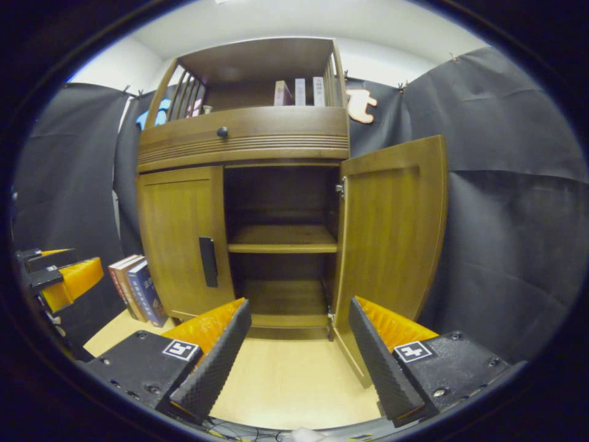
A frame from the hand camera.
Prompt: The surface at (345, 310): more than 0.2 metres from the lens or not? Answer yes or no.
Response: yes

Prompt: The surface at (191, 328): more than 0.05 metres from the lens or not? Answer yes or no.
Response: yes

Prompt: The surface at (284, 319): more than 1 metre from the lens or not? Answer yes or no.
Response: no

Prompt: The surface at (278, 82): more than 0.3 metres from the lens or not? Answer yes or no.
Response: yes

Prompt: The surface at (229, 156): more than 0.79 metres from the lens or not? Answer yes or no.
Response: no

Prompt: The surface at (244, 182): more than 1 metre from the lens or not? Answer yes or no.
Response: no

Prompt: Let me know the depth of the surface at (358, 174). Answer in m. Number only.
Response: 0.344

